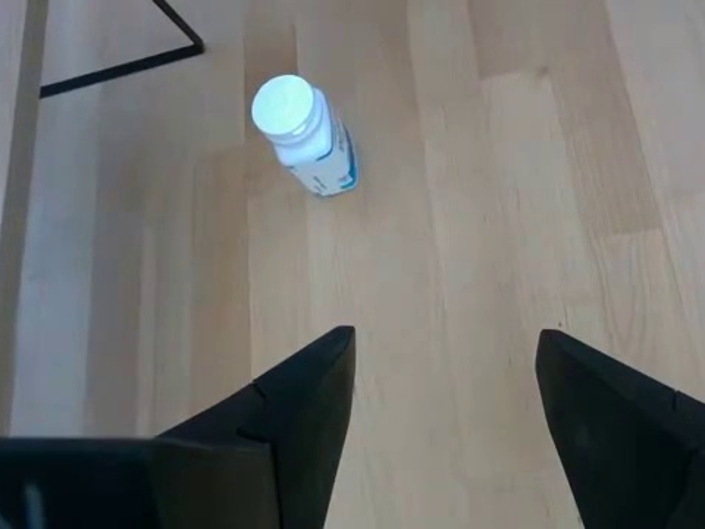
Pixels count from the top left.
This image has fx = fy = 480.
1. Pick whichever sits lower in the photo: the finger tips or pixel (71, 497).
Pixel (71, 497).
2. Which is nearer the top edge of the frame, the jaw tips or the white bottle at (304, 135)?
The white bottle at (304, 135).
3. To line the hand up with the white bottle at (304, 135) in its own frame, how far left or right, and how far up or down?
Left by 0.069 metres; up by 0.034 metres.
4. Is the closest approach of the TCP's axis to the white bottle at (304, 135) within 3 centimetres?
No.
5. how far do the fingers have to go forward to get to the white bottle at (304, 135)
About 0.189 metres.
